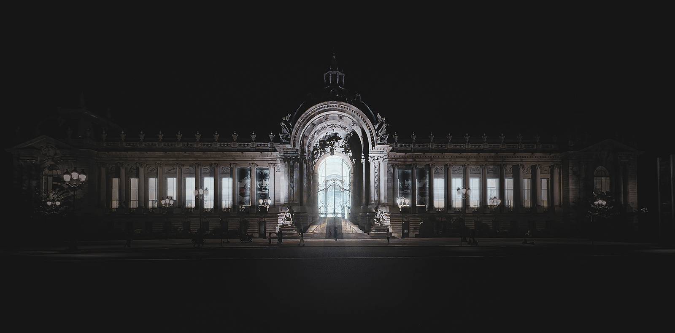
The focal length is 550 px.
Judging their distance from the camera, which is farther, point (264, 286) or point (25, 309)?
point (264, 286)

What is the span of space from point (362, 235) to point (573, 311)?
3398 centimetres

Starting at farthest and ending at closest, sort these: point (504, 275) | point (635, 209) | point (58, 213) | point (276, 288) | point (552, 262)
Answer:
point (635, 209)
point (58, 213)
point (552, 262)
point (504, 275)
point (276, 288)

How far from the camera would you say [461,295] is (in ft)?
44.7

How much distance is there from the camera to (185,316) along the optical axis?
1123cm

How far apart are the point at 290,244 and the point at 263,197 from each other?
20945 millimetres

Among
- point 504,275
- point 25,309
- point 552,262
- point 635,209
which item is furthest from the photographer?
point 635,209

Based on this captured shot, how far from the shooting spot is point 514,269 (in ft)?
64.5

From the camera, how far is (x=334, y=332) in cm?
990

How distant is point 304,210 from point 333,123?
30.8 ft

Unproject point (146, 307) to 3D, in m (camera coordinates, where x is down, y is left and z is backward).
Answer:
(3.12, 4.23, -12.26)

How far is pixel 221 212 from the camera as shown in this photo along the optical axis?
2213 inches

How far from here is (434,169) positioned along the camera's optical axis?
58.7m

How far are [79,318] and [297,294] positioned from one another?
498 cm

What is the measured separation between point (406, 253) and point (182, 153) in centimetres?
3601

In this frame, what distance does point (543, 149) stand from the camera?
58281 millimetres

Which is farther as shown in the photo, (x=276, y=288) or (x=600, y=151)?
(x=600, y=151)

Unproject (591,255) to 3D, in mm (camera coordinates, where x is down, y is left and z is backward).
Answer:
(4281, -12253, -26750)

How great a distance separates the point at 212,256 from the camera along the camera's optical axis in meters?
27.2

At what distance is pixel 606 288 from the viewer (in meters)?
14.7

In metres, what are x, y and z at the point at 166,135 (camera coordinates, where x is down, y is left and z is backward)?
(-3.47, 19.41, -62.97)

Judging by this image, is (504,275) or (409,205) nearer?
(504,275)

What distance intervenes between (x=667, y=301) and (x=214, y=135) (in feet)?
165
